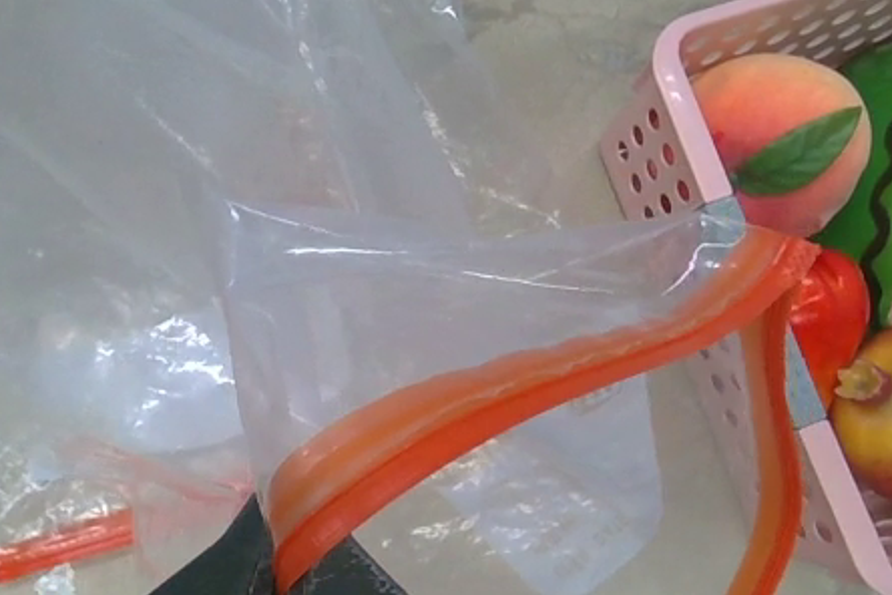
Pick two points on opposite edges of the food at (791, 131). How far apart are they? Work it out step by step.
Real size ≈ 6.4 cm
Edge pixels: (759, 55), (829, 218)
Apparent size = sqrt((829 - 759)^2 + (218 - 55)^2) = 177 px
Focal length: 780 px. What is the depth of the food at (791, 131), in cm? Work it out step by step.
Distance = focal length * real size / apparent size = 780 * 6.4 / 177 = 28.2 cm
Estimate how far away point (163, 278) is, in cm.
32.2
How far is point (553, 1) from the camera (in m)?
0.357
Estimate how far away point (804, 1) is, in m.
0.283
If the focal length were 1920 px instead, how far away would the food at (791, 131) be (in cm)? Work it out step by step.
Distance = focal length * real size / apparent size = 1920 * 6.4 / 177 = 69.4 cm
